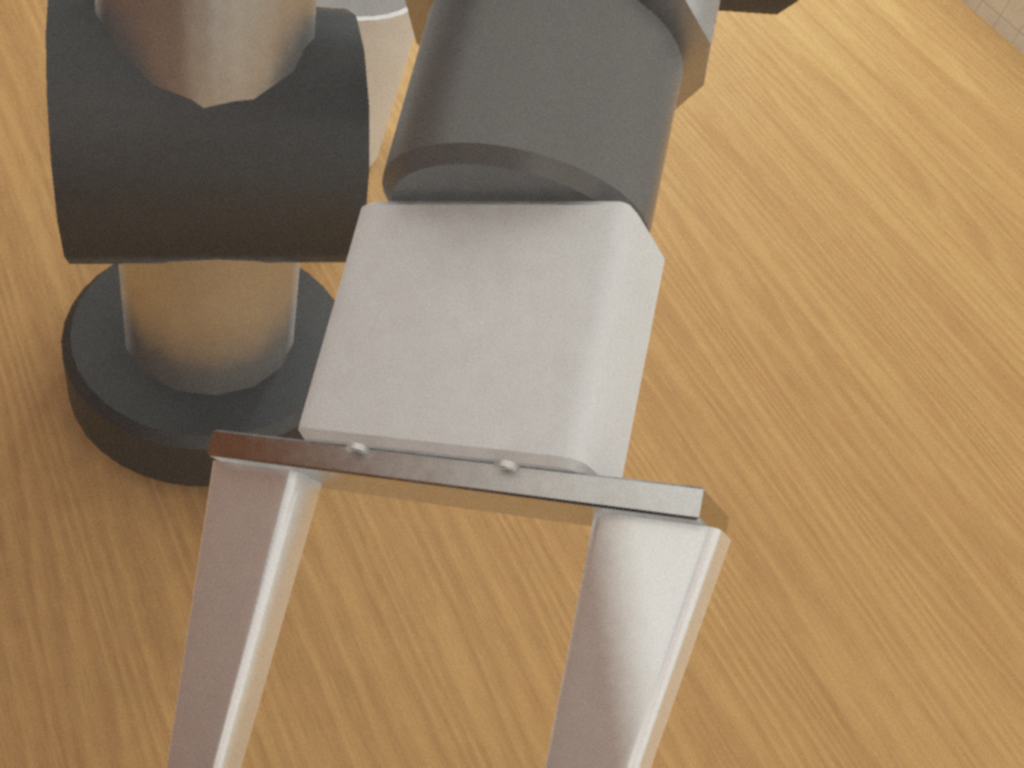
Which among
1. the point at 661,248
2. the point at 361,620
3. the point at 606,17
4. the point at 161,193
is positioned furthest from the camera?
the point at 661,248

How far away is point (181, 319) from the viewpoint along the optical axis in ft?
1.38

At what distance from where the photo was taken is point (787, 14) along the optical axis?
839 mm

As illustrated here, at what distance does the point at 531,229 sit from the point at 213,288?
0.22 m

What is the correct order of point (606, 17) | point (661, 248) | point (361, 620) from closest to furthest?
point (606, 17) → point (361, 620) → point (661, 248)

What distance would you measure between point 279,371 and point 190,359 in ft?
0.14

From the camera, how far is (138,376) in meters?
0.45

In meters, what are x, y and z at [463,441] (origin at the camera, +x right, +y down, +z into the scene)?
(-0.009, 0.011, 0.208)

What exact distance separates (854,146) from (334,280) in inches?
15.26

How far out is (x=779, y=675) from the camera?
1.532ft

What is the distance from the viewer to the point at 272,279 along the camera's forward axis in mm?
422

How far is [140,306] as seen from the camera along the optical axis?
423mm

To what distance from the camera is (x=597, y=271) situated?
21.0 centimetres

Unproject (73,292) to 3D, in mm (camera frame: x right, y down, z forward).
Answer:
(-209, -44, 519)

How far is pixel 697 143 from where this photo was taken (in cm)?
70.5

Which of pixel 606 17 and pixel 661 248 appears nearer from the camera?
pixel 606 17

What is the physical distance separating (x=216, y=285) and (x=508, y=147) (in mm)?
224

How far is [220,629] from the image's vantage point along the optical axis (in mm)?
225

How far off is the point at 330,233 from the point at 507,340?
0.19m

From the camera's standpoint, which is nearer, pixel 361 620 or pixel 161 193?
pixel 161 193

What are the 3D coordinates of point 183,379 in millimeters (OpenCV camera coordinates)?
(-135, -2, 447)

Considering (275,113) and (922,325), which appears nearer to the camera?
(275,113)

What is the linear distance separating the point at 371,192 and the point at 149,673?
0.982ft
